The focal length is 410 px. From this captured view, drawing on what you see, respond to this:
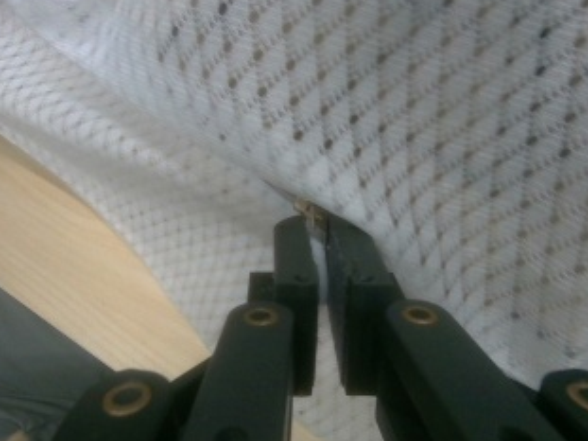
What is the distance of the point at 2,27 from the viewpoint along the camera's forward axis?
0.157 metres

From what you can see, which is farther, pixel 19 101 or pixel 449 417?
pixel 19 101

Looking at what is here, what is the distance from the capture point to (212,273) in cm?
16.1

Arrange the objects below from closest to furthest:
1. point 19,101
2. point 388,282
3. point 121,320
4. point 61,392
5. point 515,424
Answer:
point 515,424 → point 388,282 → point 19,101 → point 121,320 → point 61,392

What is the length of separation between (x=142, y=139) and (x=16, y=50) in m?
0.065

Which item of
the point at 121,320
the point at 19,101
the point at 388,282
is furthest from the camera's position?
the point at 121,320

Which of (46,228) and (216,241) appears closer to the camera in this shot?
(216,241)

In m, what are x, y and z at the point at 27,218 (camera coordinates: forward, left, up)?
(0.203, 0.135, 0.001)

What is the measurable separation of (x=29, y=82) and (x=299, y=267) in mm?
133

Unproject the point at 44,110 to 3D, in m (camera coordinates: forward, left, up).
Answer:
(0.146, 0.091, 0.040)

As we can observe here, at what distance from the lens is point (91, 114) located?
14.7cm

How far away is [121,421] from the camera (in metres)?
0.051

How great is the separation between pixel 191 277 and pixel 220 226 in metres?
0.035

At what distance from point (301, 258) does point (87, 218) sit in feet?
0.496

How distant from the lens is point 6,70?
0.491ft

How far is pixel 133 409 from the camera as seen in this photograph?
5.3cm

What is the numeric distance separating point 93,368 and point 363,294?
0.854 ft

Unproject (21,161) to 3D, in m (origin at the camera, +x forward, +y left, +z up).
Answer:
(0.209, 0.143, 0.031)

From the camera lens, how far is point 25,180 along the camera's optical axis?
0.207 meters

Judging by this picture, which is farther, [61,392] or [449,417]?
[61,392]

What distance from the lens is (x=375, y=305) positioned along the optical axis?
76mm

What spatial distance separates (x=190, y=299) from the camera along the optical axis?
6.65 inches

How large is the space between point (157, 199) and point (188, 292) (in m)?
0.041
